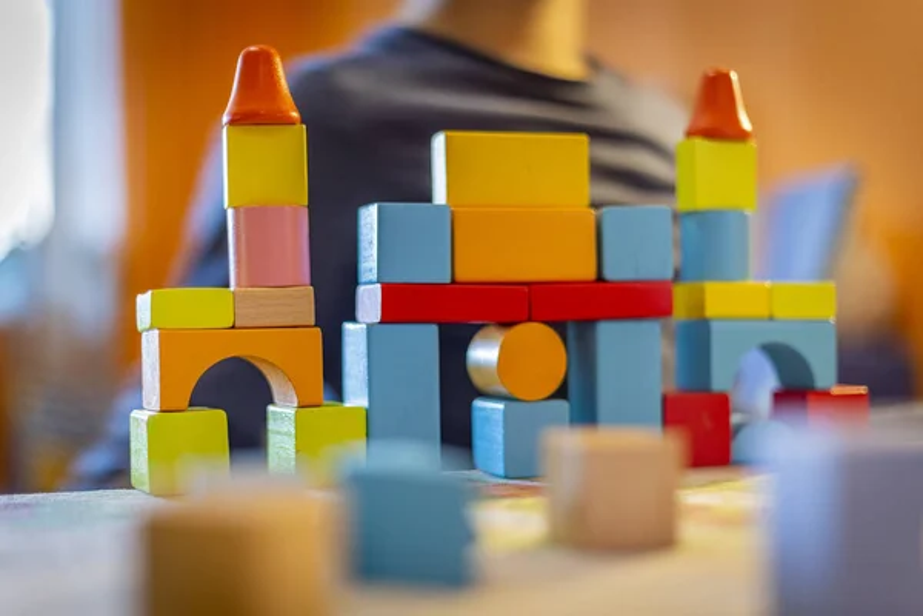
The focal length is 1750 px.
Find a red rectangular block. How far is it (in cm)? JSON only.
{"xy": [442, 304], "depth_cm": 64.1}
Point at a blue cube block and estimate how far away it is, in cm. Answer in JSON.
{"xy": [408, 524], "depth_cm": 45.4}
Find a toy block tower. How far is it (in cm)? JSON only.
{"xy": [245, 308], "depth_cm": 62.6}
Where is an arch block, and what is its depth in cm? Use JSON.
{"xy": [217, 345], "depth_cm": 62.1}
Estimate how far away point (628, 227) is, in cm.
66.4
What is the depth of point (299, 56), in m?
0.734
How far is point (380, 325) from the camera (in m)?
0.638
